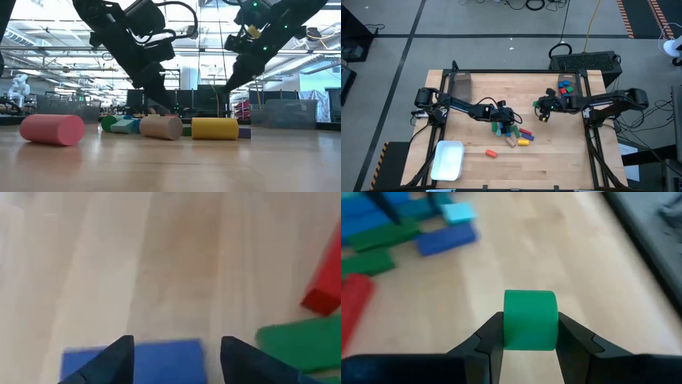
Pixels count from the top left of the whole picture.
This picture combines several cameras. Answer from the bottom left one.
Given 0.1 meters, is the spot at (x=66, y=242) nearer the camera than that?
no
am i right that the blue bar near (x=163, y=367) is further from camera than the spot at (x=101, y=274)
no
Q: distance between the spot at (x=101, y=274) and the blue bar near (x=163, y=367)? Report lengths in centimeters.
Around 7.5 centimeters, point to point.
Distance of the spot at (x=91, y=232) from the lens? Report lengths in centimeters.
The spot at (x=91, y=232) sits about 19.4 centimeters away.
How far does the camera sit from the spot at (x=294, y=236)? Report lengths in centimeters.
17.6 centimeters from the camera.
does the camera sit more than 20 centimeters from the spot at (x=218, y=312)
no
